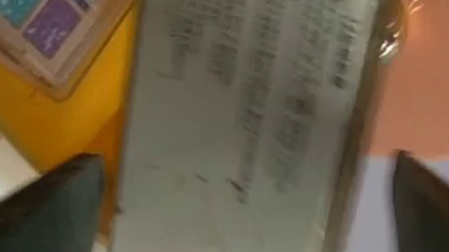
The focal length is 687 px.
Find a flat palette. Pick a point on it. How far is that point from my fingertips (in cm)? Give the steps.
Where the fingertips would meet: pixel (244, 165), depth: about 14.9 cm
Flat palette: pixel (255, 97), depth: about 13.1 cm
Forward = object depth - fingertip depth = 13.1 - 14.9 = -1.8 cm
Right of the fingertips: about 0.3 cm
Down from the fingertips: about -1.5 cm
Distance = sqrt(forward^2 + right^2 + down^2) = sqrt((-1.8)^2 + 0.3^2 + (-1.5)^2) = 2.4 cm
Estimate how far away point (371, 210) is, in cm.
50.5
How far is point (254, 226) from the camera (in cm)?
14.1
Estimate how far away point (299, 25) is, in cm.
12.7
